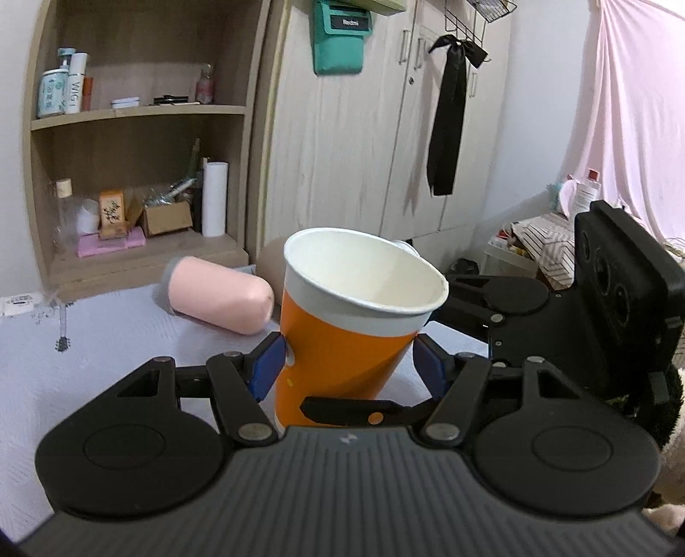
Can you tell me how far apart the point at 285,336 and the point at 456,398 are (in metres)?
0.087

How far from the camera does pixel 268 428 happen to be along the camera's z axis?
5.9cm

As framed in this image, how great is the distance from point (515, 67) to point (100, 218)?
1.654 m

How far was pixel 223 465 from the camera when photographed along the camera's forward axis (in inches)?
1.89

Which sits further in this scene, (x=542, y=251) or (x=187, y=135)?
(x=187, y=135)

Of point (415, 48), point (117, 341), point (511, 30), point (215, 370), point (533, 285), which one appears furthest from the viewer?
point (511, 30)

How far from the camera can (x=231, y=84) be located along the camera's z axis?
2.050 ft

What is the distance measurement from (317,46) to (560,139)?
3.597 feet

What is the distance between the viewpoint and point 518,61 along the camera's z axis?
1073 mm

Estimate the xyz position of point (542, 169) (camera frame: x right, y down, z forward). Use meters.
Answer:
(0.852, -0.411, 1.153)

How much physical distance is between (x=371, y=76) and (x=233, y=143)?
1.198 ft

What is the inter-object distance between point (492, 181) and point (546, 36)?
78.6 centimetres

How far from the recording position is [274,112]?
57.3 cm

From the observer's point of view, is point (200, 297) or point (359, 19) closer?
point (200, 297)

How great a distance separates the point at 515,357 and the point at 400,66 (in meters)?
0.810

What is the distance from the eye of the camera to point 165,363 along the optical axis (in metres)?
0.084

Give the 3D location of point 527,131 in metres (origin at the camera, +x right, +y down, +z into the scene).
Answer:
(0.800, -0.585, 1.158)

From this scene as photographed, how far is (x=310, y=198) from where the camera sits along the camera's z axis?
72.1 centimetres

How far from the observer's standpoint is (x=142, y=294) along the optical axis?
12.77 inches

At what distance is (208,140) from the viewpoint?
745 mm

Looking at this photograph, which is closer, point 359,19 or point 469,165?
point 359,19

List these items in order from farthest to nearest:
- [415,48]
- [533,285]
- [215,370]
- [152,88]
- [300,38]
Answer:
[415,48] → [152,88] → [300,38] → [533,285] → [215,370]

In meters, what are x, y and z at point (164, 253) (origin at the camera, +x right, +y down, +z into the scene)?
(-0.390, -0.025, 0.609)
